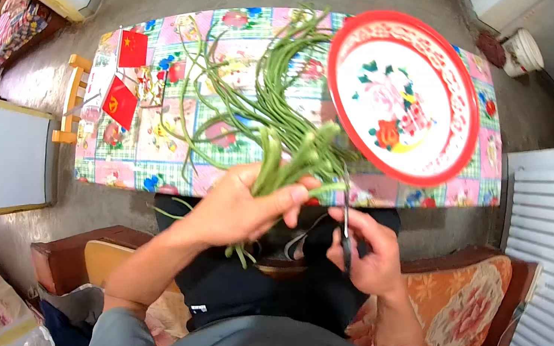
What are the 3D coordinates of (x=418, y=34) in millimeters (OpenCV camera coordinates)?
(317, -305, 369)

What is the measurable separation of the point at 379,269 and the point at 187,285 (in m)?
0.454

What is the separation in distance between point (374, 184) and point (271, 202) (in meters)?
0.317

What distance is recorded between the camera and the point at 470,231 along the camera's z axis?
93.3 centimetres

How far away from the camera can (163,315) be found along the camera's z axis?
570mm

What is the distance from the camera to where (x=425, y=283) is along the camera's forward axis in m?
0.570

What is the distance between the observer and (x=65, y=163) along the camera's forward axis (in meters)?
0.947

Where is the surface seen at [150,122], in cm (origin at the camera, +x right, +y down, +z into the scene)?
(-28.8, -11.5, 46.0)

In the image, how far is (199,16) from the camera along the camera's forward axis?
458mm

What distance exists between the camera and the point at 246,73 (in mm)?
458

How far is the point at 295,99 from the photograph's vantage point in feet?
1.499

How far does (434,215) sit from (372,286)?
951mm

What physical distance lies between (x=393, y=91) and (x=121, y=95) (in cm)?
58.0

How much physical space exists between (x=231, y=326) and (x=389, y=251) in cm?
27.6

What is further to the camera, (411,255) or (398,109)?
(411,255)

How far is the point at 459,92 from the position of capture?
375 millimetres

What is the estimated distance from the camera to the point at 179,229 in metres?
0.236

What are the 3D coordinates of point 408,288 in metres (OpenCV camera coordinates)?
(0.417, 0.365, 0.569)

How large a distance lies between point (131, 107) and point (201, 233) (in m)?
0.348
